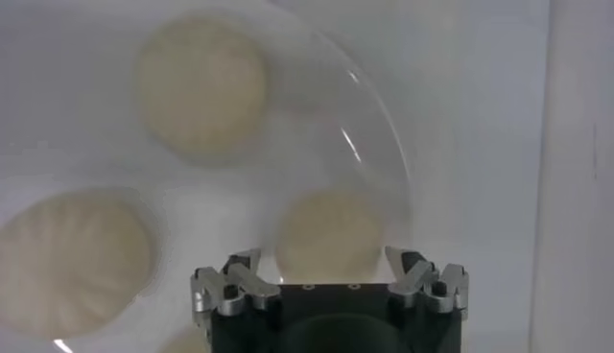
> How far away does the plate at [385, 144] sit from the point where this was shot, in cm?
24.6 centimetres, roughly.
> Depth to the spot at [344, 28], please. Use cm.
About 24.7 centimetres.
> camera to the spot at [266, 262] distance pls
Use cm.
Somewhere near 25.1 centimetres.
